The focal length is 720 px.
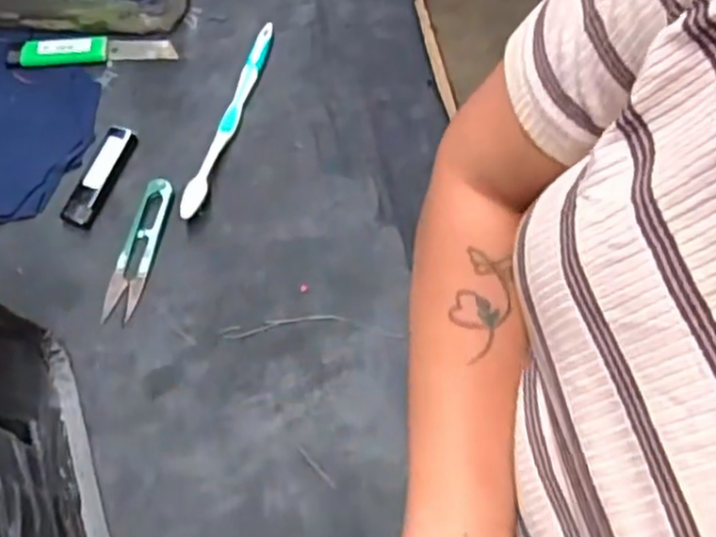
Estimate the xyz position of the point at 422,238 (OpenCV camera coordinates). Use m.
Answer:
(0.032, -0.018, 0.394)

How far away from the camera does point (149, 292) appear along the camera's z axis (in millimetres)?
475

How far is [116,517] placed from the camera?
42.9 centimetres

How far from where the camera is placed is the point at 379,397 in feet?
1.489

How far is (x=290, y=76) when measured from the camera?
1.758 ft

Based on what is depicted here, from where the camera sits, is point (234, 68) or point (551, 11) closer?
point (551, 11)

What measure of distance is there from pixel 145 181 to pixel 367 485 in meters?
0.247

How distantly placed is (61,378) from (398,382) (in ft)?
0.681

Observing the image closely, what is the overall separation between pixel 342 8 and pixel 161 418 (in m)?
0.338

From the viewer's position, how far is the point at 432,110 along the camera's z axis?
0.522 meters

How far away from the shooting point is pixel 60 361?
1.480 ft

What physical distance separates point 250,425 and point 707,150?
0.308 metres

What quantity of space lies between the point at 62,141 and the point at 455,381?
338 mm

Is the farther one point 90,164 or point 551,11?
point 90,164

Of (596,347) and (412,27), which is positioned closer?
(596,347)

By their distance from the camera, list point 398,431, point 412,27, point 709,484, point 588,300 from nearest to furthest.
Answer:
point 709,484, point 588,300, point 398,431, point 412,27

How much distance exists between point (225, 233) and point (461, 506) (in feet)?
0.751

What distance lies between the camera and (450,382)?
36.9 cm

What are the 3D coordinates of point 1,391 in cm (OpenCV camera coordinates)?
(-19.6, 6.6, 39.1)

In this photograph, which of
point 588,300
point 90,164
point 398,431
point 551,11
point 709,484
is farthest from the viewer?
point 90,164

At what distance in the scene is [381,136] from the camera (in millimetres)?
519

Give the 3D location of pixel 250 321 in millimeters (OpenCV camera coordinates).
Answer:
(-71, 32, 470)

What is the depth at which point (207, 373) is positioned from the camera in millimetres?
458
